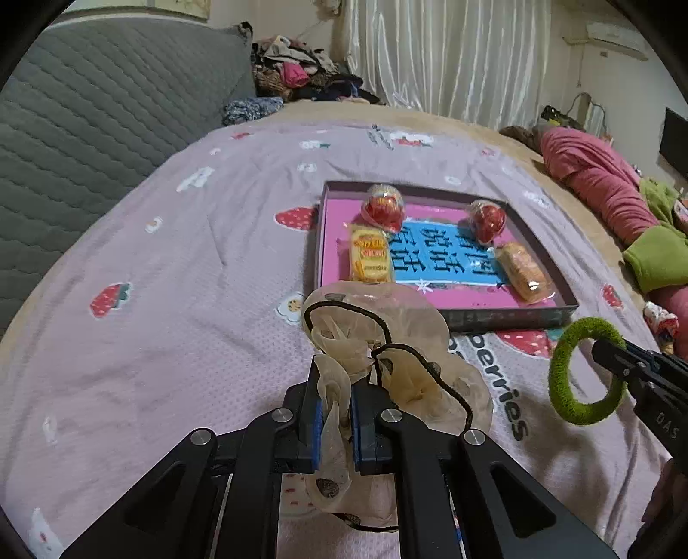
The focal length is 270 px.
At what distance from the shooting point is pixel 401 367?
3.82 inches

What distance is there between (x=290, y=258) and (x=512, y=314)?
0.239m

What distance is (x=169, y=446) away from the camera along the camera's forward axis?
140 mm

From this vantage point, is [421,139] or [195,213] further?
[421,139]

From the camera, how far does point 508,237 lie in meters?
0.343

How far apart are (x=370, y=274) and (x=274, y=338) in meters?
0.099

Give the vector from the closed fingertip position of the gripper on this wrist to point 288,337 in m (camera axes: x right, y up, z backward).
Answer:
(-0.043, -0.001, -0.087)

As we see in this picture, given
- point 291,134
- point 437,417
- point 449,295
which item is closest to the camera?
point 437,417

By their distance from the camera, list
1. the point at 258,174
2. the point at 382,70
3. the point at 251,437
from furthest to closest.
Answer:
the point at 382,70 > the point at 258,174 > the point at 251,437

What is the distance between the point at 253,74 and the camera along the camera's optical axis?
1.125m

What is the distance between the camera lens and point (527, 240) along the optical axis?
1.065ft

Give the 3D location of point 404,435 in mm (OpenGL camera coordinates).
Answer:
(19, -41, -67)

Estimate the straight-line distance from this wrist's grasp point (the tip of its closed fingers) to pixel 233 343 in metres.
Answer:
0.117

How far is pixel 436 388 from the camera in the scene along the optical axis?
0.307 feet

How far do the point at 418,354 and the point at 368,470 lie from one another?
48 millimetres

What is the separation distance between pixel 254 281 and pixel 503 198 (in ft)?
1.531

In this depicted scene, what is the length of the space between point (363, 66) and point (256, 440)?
2.593 meters

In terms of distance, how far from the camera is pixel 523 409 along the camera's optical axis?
16.9 cm

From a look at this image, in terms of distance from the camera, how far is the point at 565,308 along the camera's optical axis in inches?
8.59

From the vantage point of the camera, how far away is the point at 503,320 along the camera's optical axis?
0.736 feet

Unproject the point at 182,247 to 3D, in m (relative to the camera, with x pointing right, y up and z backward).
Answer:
(-0.195, 0.058, -0.283)

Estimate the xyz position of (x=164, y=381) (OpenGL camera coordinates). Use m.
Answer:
(-0.142, -0.070, -0.173)

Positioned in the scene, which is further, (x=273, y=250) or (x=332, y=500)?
(x=273, y=250)

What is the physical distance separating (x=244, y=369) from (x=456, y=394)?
0.157 m

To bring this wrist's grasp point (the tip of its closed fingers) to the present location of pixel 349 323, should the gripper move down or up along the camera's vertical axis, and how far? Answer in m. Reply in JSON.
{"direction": "up", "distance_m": 0.023}

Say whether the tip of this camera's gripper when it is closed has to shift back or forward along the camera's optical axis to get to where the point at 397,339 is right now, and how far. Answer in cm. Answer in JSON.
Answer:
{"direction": "back", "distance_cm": 2.9}

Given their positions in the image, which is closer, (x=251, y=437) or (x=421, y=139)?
(x=251, y=437)
